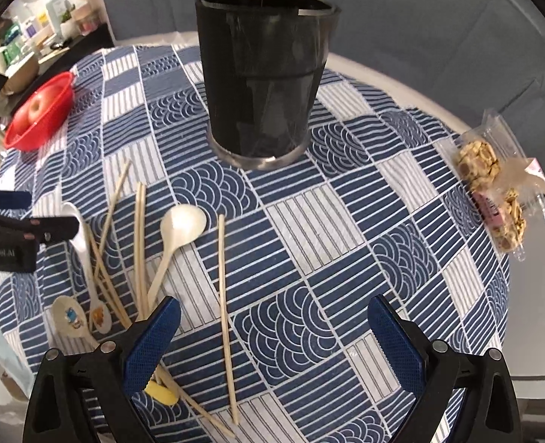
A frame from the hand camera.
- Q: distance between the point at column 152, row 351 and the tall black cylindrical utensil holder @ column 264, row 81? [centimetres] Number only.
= 17.0
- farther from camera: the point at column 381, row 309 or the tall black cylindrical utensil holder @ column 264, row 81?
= tall black cylindrical utensil holder @ column 264, row 81
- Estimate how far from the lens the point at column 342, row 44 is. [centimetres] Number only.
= 31.4
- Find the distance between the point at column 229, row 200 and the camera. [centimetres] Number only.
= 21.9
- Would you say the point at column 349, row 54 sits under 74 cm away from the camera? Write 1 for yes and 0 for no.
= 1
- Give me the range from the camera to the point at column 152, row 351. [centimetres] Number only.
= 7.6
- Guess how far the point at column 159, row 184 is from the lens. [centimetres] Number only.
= 21.9
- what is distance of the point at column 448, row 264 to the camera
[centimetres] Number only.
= 21.6
